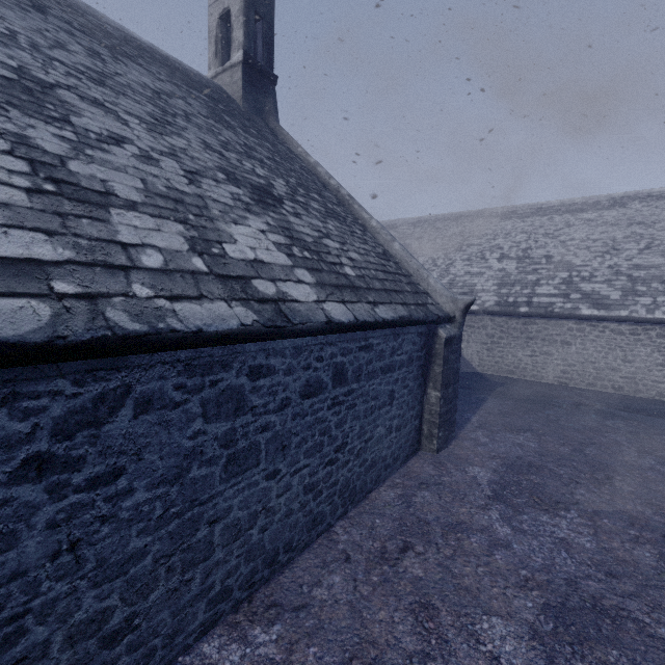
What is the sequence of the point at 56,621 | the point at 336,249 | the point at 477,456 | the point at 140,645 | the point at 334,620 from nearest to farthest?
the point at 56,621 → the point at 140,645 → the point at 334,620 → the point at 336,249 → the point at 477,456

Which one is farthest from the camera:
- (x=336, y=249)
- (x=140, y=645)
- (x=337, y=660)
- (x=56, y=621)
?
(x=336, y=249)

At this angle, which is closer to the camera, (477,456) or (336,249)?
(336,249)

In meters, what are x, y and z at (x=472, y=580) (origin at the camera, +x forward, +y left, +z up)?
(3.82, -1.61, -2.85)

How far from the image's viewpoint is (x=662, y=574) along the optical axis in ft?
13.2

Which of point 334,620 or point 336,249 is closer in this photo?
point 334,620

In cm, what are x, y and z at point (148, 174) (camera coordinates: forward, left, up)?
(372, 206, 177)

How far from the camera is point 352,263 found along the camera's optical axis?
5.84m

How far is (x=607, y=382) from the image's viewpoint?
12.7m

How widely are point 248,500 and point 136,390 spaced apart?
170cm

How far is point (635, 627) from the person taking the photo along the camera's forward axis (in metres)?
3.33

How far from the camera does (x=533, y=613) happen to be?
3.44 metres

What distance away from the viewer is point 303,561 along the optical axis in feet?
13.1

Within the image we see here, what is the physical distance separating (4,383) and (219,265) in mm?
1905

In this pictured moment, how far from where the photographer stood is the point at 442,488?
5.67 meters

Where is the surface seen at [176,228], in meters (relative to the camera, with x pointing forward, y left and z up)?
(3.33, 1.57, 1.05)

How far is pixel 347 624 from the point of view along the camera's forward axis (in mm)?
3240

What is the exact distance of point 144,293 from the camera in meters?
2.49

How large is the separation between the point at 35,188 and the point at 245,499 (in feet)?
10.5

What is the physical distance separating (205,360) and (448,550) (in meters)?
3.91

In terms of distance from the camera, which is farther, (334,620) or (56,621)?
(334,620)

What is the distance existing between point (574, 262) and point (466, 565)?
1563 centimetres

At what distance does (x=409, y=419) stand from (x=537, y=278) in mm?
12339
